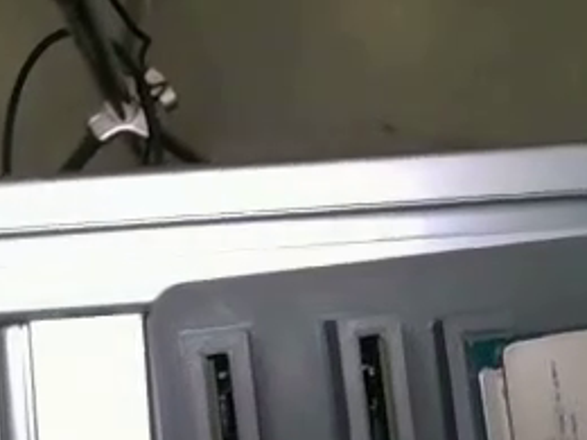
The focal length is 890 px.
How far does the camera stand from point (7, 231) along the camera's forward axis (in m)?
0.237

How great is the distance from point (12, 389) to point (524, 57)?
1.059 m

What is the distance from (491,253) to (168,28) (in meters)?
0.968

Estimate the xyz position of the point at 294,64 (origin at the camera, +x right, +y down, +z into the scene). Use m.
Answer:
(0.000, -0.194, 1.158)

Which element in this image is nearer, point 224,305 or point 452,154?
point 224,305

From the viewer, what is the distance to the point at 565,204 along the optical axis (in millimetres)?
255

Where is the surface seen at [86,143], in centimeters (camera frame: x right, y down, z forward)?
(-17.5, -6.4, 75.8)

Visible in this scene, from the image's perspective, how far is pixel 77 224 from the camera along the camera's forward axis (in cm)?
23.9

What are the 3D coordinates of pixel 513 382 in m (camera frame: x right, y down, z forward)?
(0.054, 0.040, 0.218)

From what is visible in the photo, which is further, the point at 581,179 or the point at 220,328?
the point at 581,179

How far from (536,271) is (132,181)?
0.110m

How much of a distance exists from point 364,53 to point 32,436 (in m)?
0.993

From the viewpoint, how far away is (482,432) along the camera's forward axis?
0.717 ft

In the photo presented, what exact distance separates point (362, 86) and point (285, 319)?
95.6 cm

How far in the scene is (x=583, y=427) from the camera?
0.713 feet

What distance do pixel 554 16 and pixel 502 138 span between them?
0.587ft

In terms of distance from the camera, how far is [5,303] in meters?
0.232

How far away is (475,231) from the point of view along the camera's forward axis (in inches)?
9.86

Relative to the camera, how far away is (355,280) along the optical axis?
9.16 inches

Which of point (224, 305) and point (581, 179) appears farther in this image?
point (581, 179)

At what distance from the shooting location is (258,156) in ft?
3.706
